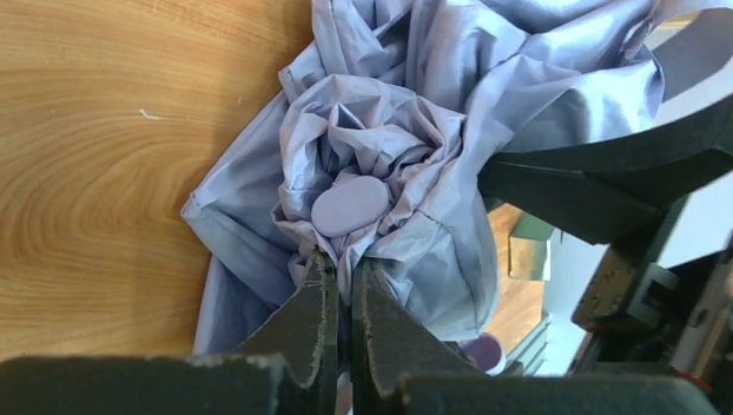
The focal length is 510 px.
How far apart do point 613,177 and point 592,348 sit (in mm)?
66

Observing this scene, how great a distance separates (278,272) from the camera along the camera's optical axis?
0.176 meters

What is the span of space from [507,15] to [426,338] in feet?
0.517

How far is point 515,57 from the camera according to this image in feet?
0.599

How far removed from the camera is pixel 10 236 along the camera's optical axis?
11.6cm

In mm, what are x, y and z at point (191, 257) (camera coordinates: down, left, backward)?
(16, 57, -164)

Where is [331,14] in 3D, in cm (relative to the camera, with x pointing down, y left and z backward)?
(-7.0, 1.3, -18.4)

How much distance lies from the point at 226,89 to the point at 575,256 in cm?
67.9

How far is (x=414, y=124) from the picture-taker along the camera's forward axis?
0.168 meters

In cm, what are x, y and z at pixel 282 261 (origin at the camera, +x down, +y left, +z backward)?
(1.9, 2.9, -17.5)

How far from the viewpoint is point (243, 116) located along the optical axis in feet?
0.585

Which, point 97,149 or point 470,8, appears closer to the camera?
point 97,149

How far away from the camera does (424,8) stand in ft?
0.609

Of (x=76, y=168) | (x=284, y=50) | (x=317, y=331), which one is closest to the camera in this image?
(x=317, y=331)

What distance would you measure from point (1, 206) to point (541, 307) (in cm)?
75.0

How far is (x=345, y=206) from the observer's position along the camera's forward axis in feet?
0.481

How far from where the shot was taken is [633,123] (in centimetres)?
19.5

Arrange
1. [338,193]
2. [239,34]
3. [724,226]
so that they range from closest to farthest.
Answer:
[338,193], [239,34], [724,226]

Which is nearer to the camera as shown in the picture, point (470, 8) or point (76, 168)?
point (76, 168)

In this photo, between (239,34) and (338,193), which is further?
(239,34)

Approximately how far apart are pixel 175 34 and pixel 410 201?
86 mm

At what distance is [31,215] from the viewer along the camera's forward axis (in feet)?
0.391

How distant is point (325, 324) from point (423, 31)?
0.132 m
